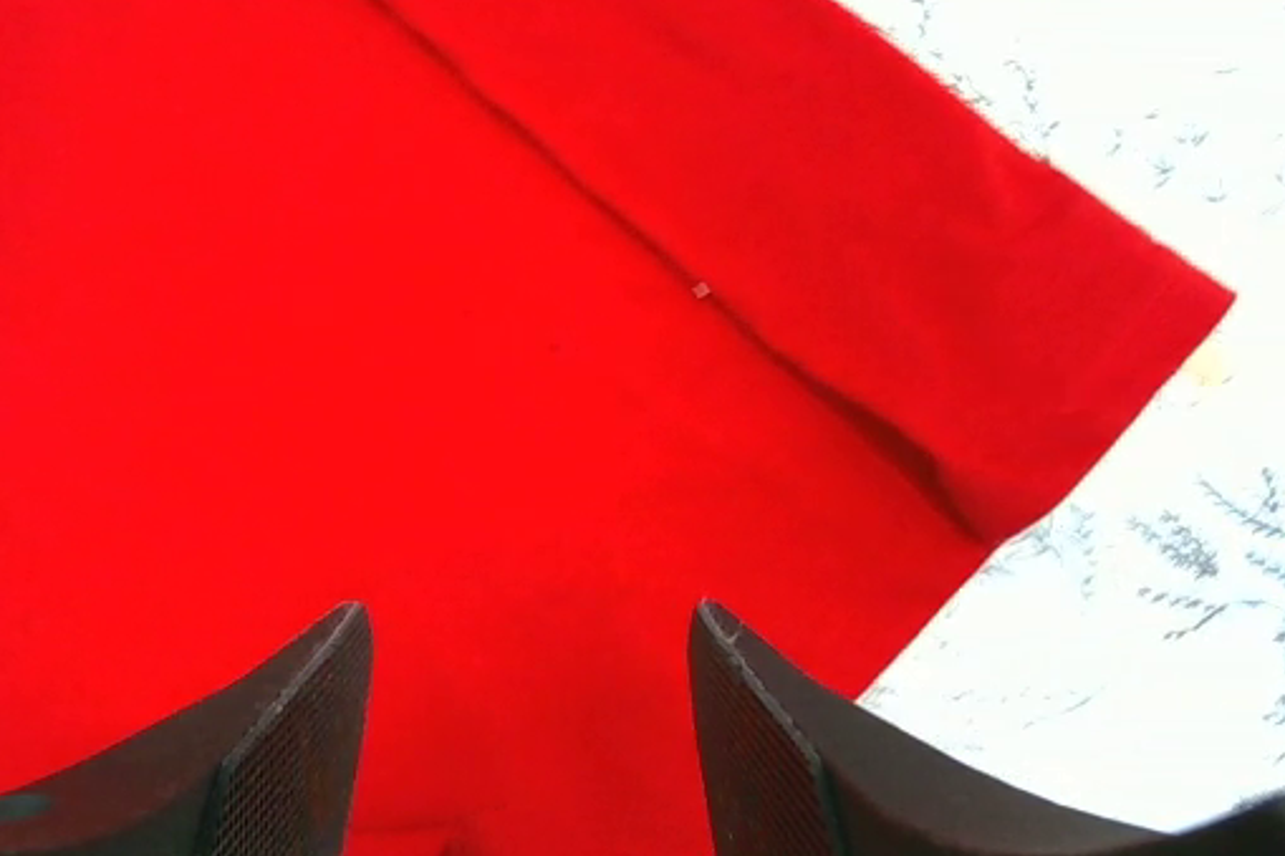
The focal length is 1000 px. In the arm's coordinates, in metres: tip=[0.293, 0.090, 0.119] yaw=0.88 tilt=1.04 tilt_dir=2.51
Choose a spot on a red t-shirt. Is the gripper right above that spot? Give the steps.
Red t-shirt: pixel (228, 258)
Where the gripper would land: (573, 642)
Error right in the picture ≈ -0.097 m
Error up in the picture ≈ 0.106 m
Picture right, in the arm's axes = (cos(yaw), sin(yaw)) = (cos(0.88), sin(0.88)) = (0.637, 0.771)
Picture up, in the arm's axes = (-sin(yaw), cos(yaw)) = (-0.771, 0.637)
Move = error right × picture right + error up × picture up = -0.097 × (0.637, 0.771) + 0.106 × (-0.771, 0.637) = (-0.144, -0.007) m
Goal = tip + move = (0.293, 0.090) + (-0.144, -0.007) = (0.149, 0.083) m
Distance to move = √((-0.144)² + (-0.007)²) = 0.144 m
Lined up (within 0.02 m)? 0.144 ≥ 0.02, so no
